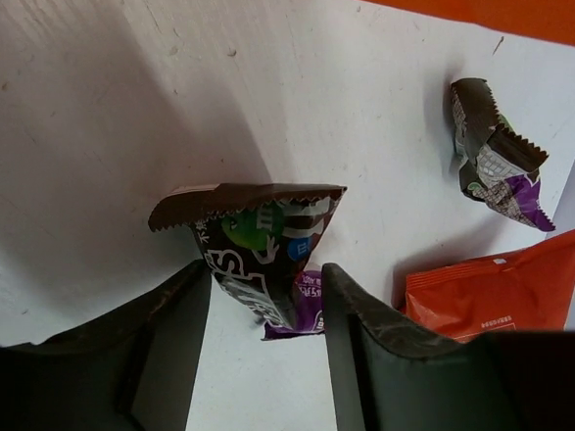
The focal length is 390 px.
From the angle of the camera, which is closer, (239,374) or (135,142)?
(135,142)

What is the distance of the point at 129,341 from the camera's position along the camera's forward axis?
7.0cm

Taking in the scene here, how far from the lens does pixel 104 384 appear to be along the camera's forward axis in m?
0.061

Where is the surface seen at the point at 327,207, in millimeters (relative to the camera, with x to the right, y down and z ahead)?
(11, -2, 111)

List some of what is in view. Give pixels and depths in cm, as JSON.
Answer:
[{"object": "dark purple candy packet", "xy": [257, 238], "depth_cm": 11.4}]

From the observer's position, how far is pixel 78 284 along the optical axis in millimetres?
125

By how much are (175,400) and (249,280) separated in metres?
0.040

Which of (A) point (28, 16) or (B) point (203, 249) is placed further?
(B) point (203, 249)

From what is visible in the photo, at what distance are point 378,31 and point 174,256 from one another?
117 mm

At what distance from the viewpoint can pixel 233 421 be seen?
25.5 centimetres

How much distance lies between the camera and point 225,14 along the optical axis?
10.9 cm

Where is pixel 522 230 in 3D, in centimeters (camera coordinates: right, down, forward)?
(27.9, 1.8, 46.4)

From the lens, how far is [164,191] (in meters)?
0.127

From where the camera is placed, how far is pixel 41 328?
0.410ft

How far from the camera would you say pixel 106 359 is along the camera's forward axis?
2.40 inches

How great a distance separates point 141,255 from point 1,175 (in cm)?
5.2

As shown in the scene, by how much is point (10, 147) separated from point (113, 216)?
0.036 meters

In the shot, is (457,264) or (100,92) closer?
(100,92)
